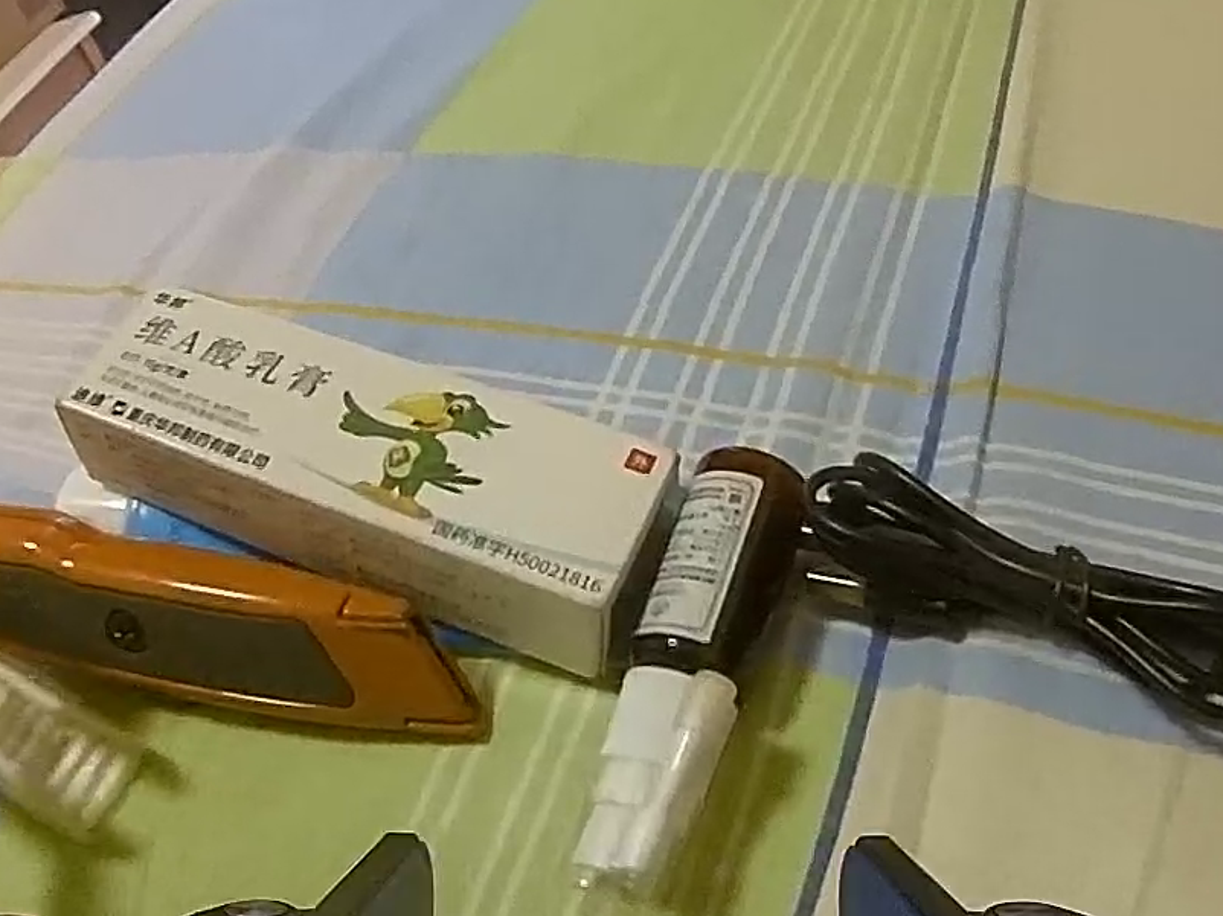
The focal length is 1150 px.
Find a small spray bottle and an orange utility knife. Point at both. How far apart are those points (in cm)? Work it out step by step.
Small spray bottle: at (719, 581), depth: about 20.2 cm
Orange utility knife: at (185, 622), depth: about 21.6 cm
Offset in the image plane: about 10.5 cm
Depth offset = 21.6 - 20.2 = 1.4 cm
Distance = sqrt(offset in the image plane^2 + depth offset^2) = sqrt(10.5^2 + 1.4^2) = 10.6 cm
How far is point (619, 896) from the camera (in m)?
0.192
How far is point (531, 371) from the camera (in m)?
0.272
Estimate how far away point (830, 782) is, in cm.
20.0
